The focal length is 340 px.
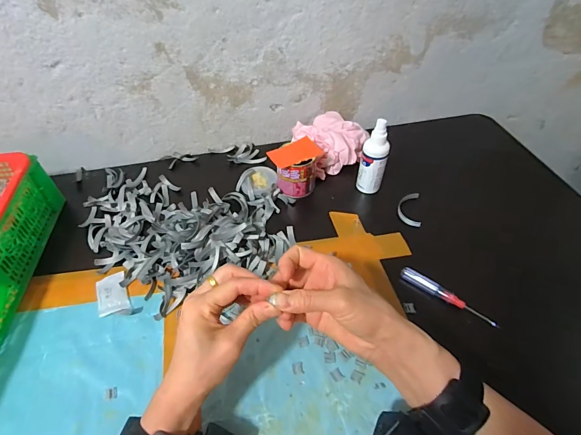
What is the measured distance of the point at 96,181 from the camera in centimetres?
61.4

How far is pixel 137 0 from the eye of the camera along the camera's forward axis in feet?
1.546

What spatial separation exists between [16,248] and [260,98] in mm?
461

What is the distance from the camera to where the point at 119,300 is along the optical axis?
0.444 meters

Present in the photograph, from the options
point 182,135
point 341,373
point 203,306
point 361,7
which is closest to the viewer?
point 203,306

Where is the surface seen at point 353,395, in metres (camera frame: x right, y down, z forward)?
(0.067, 0.195, 0.383)

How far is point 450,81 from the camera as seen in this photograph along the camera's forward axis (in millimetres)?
694

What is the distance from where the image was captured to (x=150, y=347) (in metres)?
0.407

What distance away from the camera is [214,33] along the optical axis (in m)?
0.528

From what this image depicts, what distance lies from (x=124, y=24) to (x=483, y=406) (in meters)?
0.631

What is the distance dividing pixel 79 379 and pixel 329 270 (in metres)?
0.318

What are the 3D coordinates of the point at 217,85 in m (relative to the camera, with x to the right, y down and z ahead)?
(-0.129, -0.231, 0.589)

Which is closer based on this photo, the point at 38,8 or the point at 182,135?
the point at 38,8

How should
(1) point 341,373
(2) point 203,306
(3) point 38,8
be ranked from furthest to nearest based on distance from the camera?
(3) point 38,8 > (1) point 341,373 > (2) point 203,306

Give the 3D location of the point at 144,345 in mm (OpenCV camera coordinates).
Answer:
(-183, 159, 409)

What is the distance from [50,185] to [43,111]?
0.129m

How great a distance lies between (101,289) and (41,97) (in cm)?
34.3

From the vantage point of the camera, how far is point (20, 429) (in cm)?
34.0

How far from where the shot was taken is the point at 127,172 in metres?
0.630

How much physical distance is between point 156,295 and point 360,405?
285mm

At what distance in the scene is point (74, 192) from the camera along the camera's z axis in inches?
23.63

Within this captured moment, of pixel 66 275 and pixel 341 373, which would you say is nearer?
pixel 341 373
